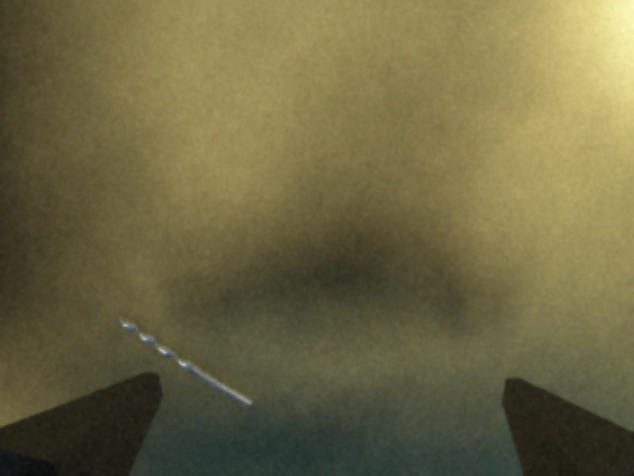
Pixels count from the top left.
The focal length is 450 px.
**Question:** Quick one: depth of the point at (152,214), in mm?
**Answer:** 143 mm

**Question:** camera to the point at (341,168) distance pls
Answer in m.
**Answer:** 0.132 m

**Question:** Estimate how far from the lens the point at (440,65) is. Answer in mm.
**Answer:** 121 mm

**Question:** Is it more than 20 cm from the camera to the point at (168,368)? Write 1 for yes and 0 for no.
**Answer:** 0

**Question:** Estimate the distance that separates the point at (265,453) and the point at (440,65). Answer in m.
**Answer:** 0.153 m

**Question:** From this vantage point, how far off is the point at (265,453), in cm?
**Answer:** 16.4 cm

